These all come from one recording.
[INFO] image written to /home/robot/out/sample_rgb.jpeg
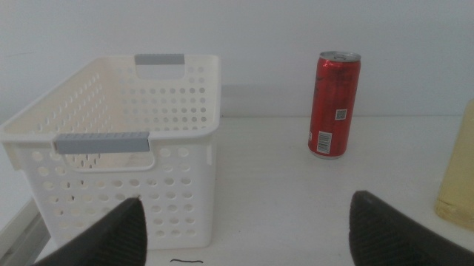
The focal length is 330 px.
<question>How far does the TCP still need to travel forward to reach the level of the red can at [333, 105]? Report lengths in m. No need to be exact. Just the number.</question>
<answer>0.32</answer>
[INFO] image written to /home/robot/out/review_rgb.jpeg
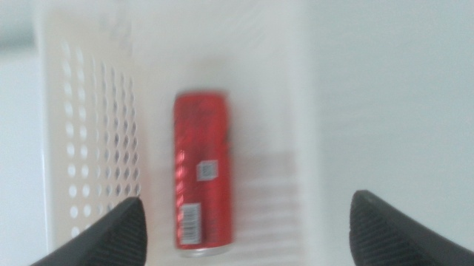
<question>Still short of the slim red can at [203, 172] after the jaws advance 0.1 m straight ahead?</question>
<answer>yes</answer>
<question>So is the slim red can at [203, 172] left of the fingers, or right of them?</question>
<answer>left</answer>
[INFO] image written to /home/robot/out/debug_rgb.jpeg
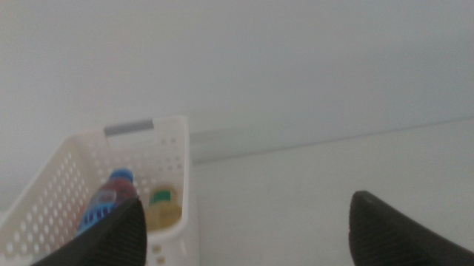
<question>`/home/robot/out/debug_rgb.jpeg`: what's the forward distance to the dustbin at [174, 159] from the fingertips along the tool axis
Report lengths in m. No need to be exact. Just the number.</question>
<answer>0.38</answer>
